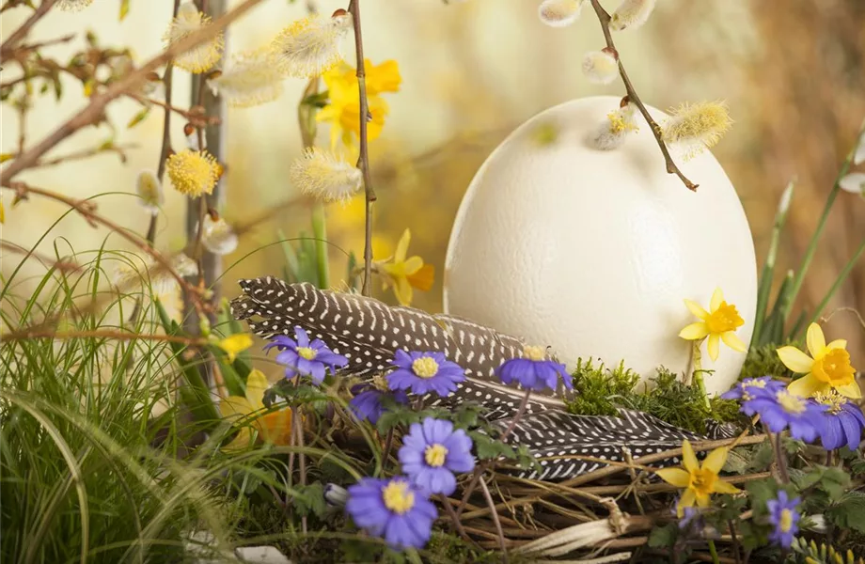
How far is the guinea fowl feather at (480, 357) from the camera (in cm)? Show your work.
Edges: (240, 279), (658, 451)
True span ~ 13.6 cm
Span in the image = sqrt((658 - 240)**2 + (451 - 279)**2) = 452 px
Focal length ~ 2210 px
Distance = focal length * true span / span in the image = 2210 * 13.6 / 452 = 66.5 cm
